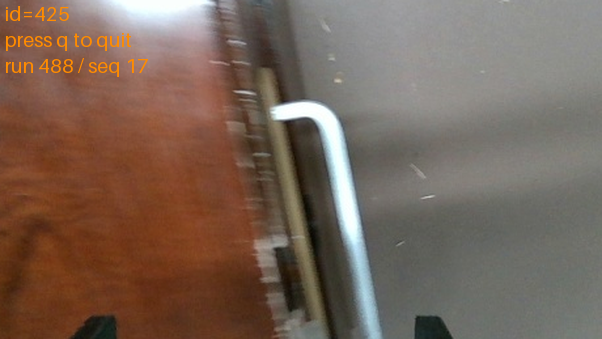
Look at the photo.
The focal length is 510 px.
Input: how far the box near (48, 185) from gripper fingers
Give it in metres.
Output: 0.126
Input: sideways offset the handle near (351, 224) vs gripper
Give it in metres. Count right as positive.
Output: +0.039
